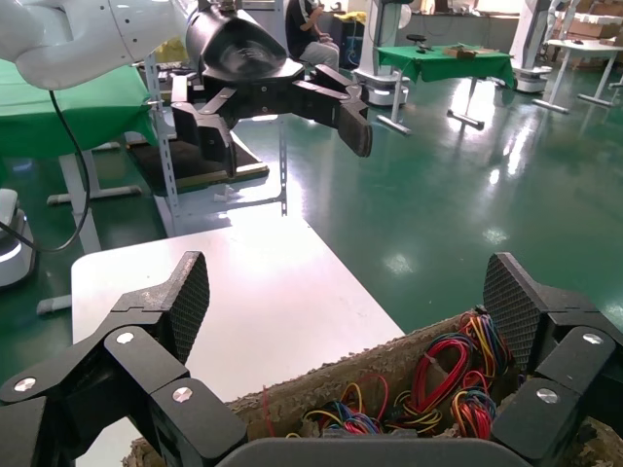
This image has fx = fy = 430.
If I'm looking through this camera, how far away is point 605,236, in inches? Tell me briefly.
Relative to the camera, point 605,236 sits at a depth of 96.3 inches.

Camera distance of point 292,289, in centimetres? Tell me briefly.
The distance between the lens and point 292,289 is 88.2 centimetres.

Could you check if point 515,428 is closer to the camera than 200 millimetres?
Yes.

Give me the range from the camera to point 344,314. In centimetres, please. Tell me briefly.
Looking through the camera, point 344,314 is about 81.8 centimetres away.

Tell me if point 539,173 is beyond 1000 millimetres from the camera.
Yes.

